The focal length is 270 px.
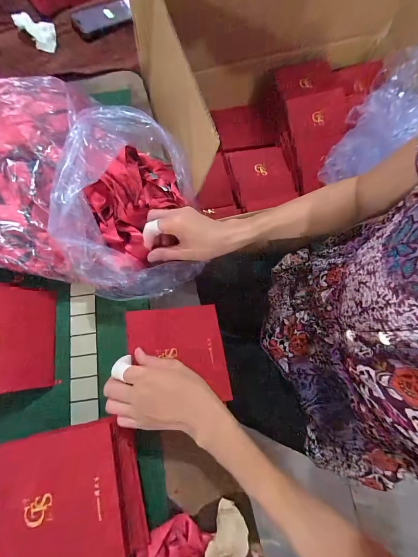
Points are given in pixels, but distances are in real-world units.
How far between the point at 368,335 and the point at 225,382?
191 mm

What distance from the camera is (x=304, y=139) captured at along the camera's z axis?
63.9cm

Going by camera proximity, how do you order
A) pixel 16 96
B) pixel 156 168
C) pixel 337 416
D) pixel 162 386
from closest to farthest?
1. pixel 162 386
2. pixel 16 96
3. pixel 337 416
4. pixel 156 168

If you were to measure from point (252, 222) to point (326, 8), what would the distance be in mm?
533

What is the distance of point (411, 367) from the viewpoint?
0.25 m

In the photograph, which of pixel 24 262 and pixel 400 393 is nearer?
pixel 400 393

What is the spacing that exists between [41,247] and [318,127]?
0.63 metres

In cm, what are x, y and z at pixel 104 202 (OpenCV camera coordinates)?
(-15.3, -10.9, 36.5)

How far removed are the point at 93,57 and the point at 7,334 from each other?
0.63 metres

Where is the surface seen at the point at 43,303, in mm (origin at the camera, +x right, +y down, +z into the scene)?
(-258, 38, 383)

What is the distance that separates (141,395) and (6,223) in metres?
0.28

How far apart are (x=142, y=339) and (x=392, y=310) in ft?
0.96

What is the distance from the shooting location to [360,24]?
60.8 centimetres

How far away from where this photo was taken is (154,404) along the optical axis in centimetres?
29.4

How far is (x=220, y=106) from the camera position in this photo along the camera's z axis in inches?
28.52

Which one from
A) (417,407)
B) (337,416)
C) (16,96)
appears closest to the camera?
(417,407)

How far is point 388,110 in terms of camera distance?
51.3cm

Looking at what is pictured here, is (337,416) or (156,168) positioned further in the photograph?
(156,168)

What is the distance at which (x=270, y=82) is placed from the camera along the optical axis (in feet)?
2.28

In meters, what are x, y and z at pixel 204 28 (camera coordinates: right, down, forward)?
(-0.015, -0.504, 0.528)

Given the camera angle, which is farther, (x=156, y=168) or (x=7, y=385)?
(x=156, y=168)

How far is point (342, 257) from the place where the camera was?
0.38 m

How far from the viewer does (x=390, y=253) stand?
27.1 cm
